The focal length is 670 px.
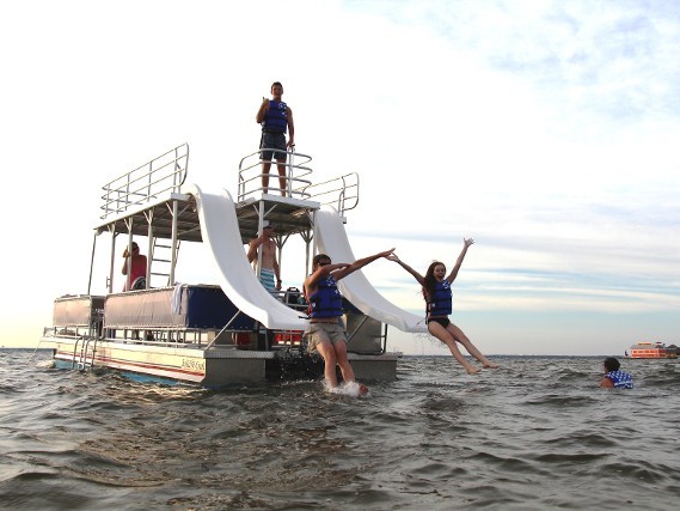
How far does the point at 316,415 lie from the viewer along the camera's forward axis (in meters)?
8.63

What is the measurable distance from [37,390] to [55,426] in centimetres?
581

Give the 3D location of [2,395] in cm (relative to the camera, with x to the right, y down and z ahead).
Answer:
(-641, 266, 1271)

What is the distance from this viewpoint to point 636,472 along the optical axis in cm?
568

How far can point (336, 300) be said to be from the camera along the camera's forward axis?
11086 mm

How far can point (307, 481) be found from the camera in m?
5.30

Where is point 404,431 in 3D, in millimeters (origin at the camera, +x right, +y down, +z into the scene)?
(728, 1984, 7567)

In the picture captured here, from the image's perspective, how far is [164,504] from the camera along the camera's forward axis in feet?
15.3

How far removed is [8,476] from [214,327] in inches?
293

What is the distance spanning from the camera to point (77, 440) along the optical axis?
7139 mm

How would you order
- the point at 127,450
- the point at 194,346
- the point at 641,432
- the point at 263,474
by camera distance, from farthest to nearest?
the point at 194,346
the point at 641,432
the point at 127,450
the point at 263,474

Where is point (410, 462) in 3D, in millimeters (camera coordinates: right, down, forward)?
(630, 1850, 5996)

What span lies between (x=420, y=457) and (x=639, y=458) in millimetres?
2021

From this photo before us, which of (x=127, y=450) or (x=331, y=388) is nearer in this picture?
(x=127, y=450)

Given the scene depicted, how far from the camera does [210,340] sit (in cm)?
1370

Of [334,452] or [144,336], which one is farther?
[144,336]

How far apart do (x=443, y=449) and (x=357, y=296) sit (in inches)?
312

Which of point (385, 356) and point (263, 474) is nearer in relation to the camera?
point (263, 474)

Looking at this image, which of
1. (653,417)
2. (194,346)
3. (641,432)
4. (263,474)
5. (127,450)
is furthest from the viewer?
(194,346)

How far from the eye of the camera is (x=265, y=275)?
1468cm

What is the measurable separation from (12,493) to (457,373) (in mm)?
17234

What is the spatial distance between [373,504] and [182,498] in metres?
1.37

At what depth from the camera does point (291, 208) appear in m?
15.6
